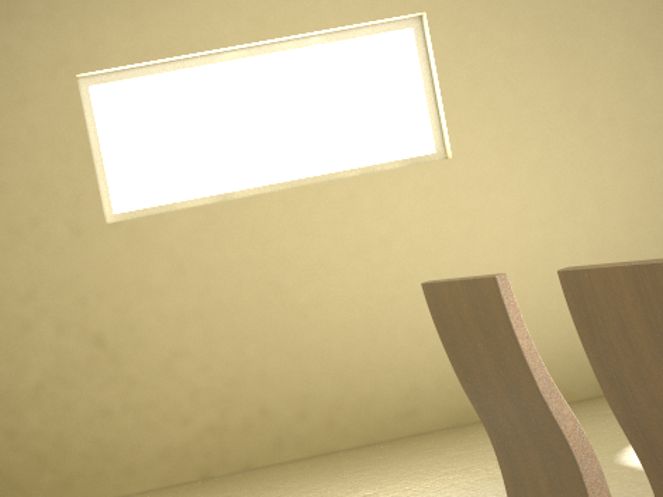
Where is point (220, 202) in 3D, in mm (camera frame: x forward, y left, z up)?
(7186, 639, 266)

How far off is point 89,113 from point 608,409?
3.32 metres

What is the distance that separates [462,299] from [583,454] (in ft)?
1.05

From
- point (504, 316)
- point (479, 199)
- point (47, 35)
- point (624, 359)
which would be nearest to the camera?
point (624, 359)

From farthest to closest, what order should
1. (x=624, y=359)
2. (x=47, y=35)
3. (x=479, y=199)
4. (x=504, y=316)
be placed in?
(x=479, y=199)
(x=47, y=35)
(x=504, y=316)
(x=624, y=359)

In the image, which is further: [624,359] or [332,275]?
[332,275]

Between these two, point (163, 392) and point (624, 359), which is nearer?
point (624, 359)

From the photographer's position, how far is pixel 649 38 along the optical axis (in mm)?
7645

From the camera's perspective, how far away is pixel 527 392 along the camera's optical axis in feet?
6.43

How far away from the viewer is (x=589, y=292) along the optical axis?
1.60 metres

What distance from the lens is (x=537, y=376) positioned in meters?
1.91

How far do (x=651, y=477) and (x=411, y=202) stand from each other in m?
5.67

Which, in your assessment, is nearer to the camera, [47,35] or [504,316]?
[504,316]

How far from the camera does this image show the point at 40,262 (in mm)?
6872

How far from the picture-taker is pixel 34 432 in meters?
6.82

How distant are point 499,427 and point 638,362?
0.67 m

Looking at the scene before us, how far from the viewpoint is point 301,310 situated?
7.16 meters

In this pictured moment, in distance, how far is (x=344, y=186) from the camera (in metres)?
7.24

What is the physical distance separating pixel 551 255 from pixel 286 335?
5.32 ft

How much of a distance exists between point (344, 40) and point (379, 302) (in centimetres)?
152

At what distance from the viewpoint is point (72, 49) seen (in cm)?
697

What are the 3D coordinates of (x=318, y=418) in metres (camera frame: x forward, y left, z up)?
(7.14, 0.07, -0.98)

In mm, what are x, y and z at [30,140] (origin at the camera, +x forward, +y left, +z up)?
(6895, 1675, 607)
